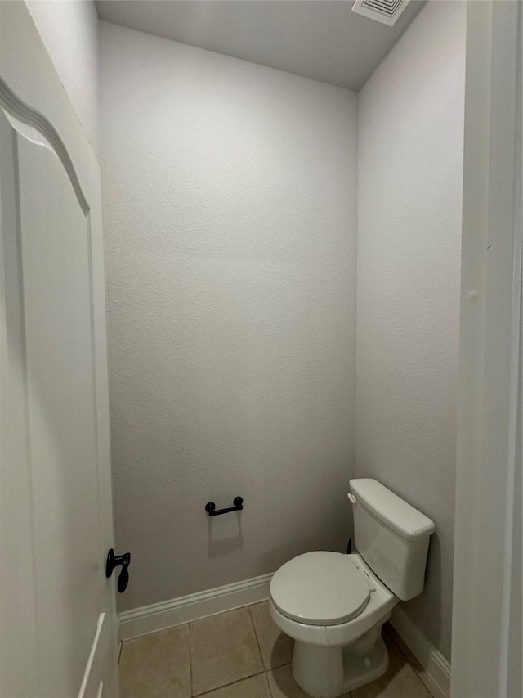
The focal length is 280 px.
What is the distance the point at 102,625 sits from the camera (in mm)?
691

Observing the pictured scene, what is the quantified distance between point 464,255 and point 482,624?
1.51 feet

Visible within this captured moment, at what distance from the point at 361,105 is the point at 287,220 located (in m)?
0.75

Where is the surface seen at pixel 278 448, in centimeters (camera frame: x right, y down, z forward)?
(9, 53, 146)

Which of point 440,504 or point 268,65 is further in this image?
point 268,65

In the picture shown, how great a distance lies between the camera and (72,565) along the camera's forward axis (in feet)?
1.72

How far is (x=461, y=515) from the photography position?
0.37 metres

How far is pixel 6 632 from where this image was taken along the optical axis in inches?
12.4

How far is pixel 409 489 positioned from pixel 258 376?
0.84m

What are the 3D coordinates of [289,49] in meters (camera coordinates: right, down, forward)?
(0.13, -1.36, 1.25)

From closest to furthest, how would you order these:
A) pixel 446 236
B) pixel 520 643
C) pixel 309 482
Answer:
pixel 520 643, pixel 446 236, pixel 309 482

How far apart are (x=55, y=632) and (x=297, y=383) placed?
1179mm

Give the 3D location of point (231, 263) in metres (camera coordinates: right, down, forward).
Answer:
(-0.14, -0.41, 1.33)

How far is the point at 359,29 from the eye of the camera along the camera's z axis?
1170 millimetres

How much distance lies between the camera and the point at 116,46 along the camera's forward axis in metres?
1.14

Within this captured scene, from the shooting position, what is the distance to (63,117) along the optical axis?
0.51 metres

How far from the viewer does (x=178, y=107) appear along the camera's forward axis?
4.01 feet

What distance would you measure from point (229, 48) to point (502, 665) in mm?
1993

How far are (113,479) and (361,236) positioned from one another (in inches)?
67.9

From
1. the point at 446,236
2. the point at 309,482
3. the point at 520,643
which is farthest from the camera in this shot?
the point at 309,482

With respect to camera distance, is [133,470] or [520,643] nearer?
[520,643]

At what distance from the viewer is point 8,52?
33cm

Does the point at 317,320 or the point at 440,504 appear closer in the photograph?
the point at 440,504
